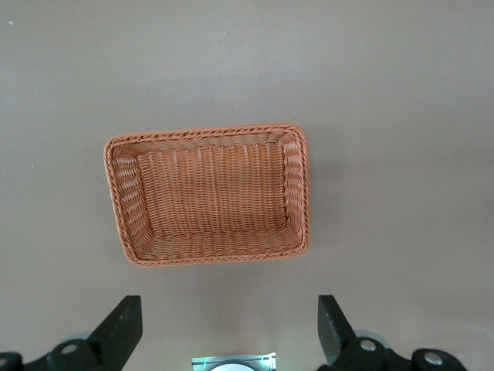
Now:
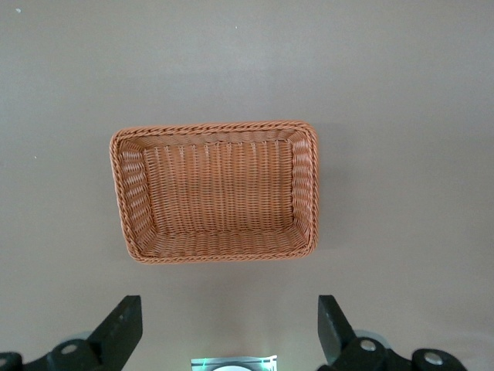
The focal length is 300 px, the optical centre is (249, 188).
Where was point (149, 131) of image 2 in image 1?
[141, 137]
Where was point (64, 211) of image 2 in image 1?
[62, 217]
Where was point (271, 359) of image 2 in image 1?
[270, 357]
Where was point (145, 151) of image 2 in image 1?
[139, 156]
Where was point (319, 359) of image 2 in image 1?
[318, 357]
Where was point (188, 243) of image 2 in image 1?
[184, 245]
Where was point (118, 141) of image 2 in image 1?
[112, 148]
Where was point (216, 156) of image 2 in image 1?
[209, 159]
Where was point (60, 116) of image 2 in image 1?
[55, 124]
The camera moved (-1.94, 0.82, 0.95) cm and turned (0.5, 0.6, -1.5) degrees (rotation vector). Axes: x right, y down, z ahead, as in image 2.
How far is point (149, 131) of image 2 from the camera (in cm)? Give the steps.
In image 1: (141, 137)
Lens distortion: small
Without the rotation = (141, 137) rotated by (-0.5, -0.6, 1.5) degrees = (139, 137)
Parallax in x = 139 - 149 = -10 px
Pixels from centre = 139 - 249 = -110 px
Depth = (focal length × move right - pixels from centre × move ahead) / parallax = (300 × (-1.94) - (-110) × 0.95) / (-10) = (-582 - (-104.5)) / (-10) = -477.5 / (-10) = 47.8 cm
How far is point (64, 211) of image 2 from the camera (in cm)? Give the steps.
In image 1: (62, 217)
Lens distortion: small
Without the rotation = (62, 217) rotated by (-0.5, -0.6, 1.5) degrees = (57, 215)
Parallax in x = 57 - 64 = -7 px, too small to triangulate
Depth by eye ≈ 57.7 cm
